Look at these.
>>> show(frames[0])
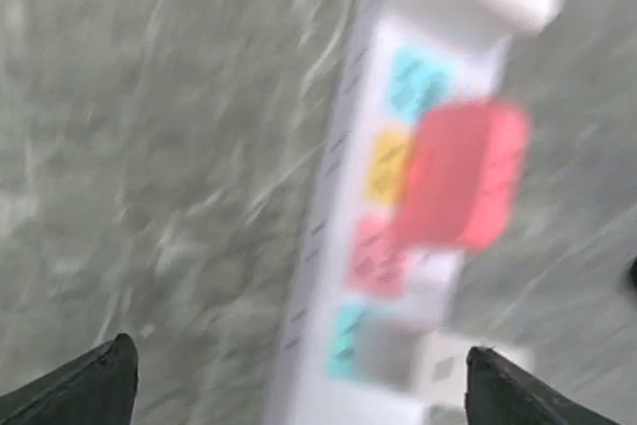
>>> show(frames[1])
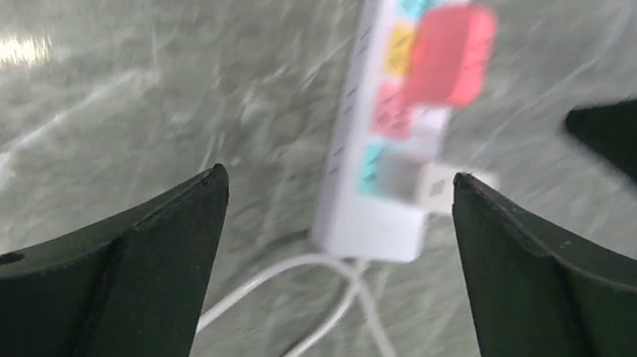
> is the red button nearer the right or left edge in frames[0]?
Right.
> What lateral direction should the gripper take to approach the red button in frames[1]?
Right.
